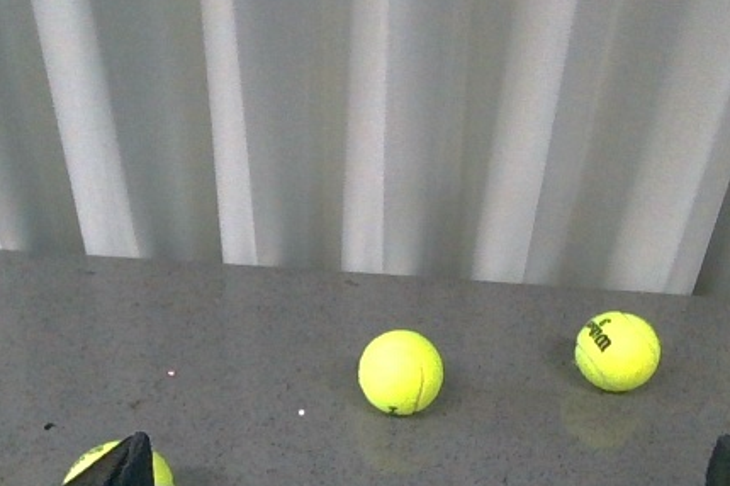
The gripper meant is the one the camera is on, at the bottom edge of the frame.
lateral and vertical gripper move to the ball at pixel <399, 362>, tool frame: right: 2 cm and down: 22 cm
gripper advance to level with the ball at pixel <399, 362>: 36 cm
